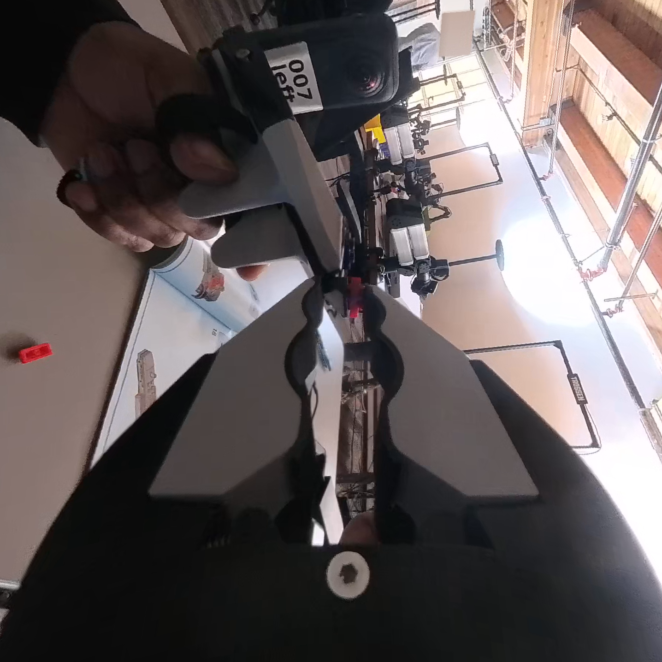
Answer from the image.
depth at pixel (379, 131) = 206 cm
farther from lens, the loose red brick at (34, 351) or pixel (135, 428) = The loose red brick at (34, 351)
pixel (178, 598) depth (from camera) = 5 cm
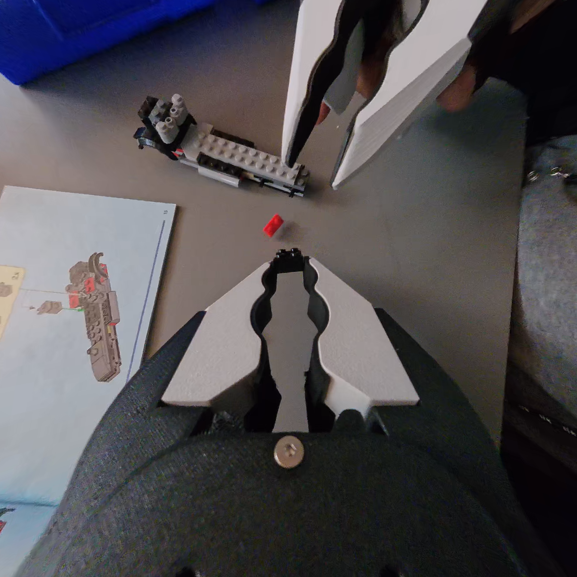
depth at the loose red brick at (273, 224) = 17 cm
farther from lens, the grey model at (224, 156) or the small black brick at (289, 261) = The grey model
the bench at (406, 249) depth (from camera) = 18 cm
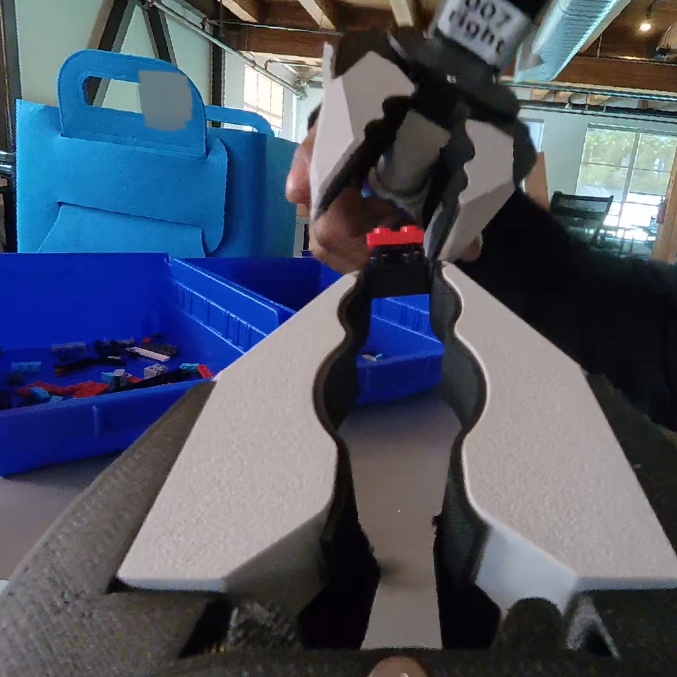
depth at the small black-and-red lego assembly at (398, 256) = 14 cm
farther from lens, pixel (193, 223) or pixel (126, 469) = Pixel (193, 223)
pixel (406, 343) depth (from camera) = 66 cm
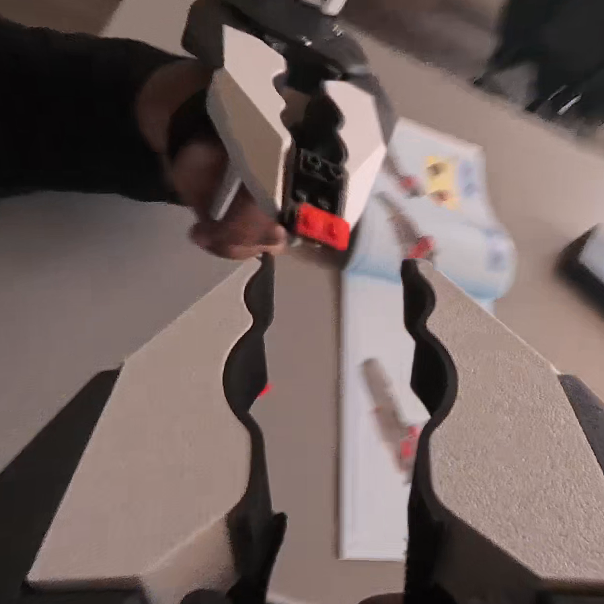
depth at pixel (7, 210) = 35 cm
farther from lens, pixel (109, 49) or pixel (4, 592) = Pixel (109, 49)
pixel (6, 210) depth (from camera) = 35 cm
